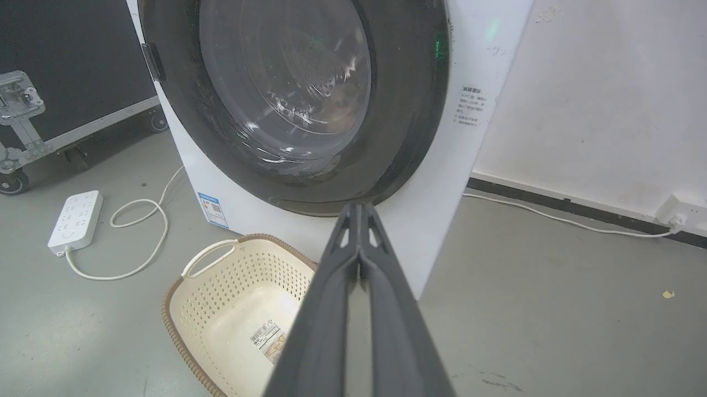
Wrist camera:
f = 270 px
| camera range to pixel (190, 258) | 27.7 in |
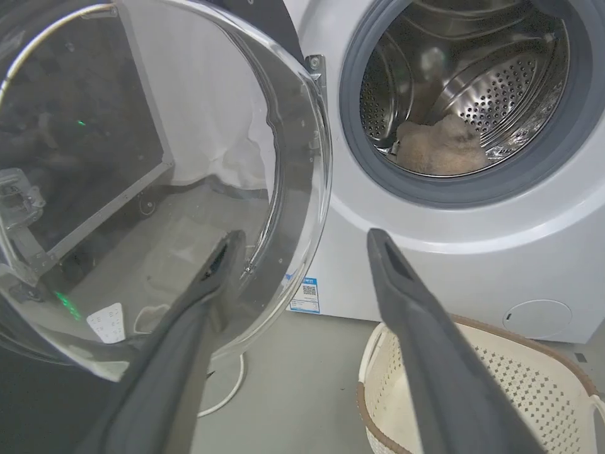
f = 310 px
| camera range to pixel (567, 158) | 15.9 in |
